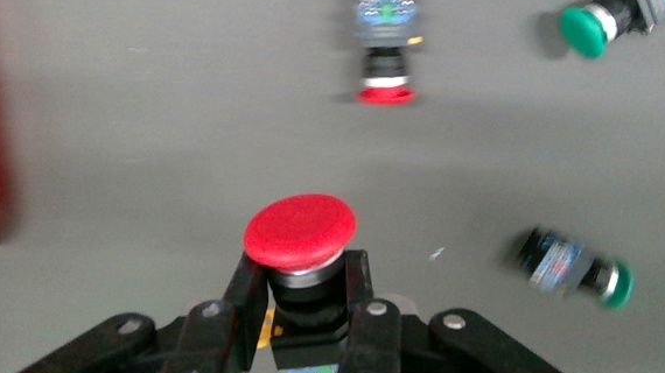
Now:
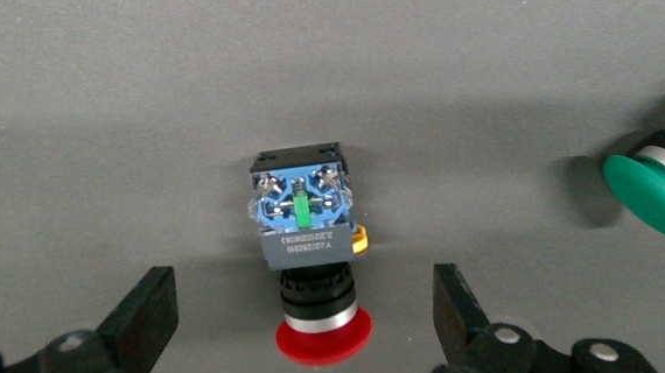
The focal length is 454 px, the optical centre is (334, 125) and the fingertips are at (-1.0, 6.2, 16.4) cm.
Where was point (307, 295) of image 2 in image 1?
[380, 64]
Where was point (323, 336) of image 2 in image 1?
[385, 89]
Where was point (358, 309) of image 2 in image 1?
[407, 81]
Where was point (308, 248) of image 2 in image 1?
[385, 35]
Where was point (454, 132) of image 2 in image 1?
out of view
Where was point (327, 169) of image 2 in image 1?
out of view
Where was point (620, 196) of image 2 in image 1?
[566, 33]
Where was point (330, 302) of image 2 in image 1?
[392, 69]
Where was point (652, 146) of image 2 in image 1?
[591, 4]
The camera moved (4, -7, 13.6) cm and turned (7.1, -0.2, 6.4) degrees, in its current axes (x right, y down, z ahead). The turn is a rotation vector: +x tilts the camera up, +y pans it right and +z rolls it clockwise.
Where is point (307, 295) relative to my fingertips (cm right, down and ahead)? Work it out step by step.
Match in image 1: (380, 64)
Lens distortion: small
With the camera's turn undone = (380, 64) rotated by (-7.1, 0.2, -6.4) degrees = (377, 116)
Disparity in y = 116 - 295 = -179 px
Pixels from centre = 116 - 125 = -9 px
Depth = (focal length * move down - pixels from centre * move ahead) / disparity = (454 * (-7) - (-9) * 13.6) / (-179) = (-3178 - (-122.4)) / (-179) = -3055.6 / (-179) = 17.1 cm
Right of the camera = (x - centre x) * depth / focal length = (307 - 334) * 17.1 / 454 = -1.0 cm
Down from the camera = (y - centre y) * depth / focal length = (295 - 125) * 17.1 / 454 = 6.4 cm
From the fingertips = (right, down, depth) - fingertips = (-1.0, 6.4, 17.1) - (-1.0, 6.2, 16.4) = (0.0, 0.2, 0.7) cm
Between the fingers? maybe
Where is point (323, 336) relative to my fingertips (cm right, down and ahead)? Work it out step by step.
Match in image 1: (385, 89)
Lens distortion: small
With the camera's turn undone = (385, 89) rotated by (-7.1, 0.2, -6.4) degrees = (385, 140)
Disparity in y = 140 - 336 = -196 px
Pixels from centre = 140 - 125 = 15 px
Depth = (focal length * move down - pixels from centre * move ahead) / disparity = (454 * (-7) - 15 * 13.6) / (-196) = (-3178 - 204) / (-196) = -3382 / (-196) = 17.3 cm
Right of the camera = (x - centre x) * depth / focal length = (323 - 334) * 17.3 / 454 = -0.4 cm
Down from the camera = (y - centre y) * depth / focal length = (336 - 125) * 17.3 / 454 = 8.0 cm
From the fingertips = (right, down, depth) - fingertips = (-0.4, 8.0, 17.3) - (-1.0, 6.2, 16.4) = (0.6, 1.8, 0.9) cm
Between the fingers? no
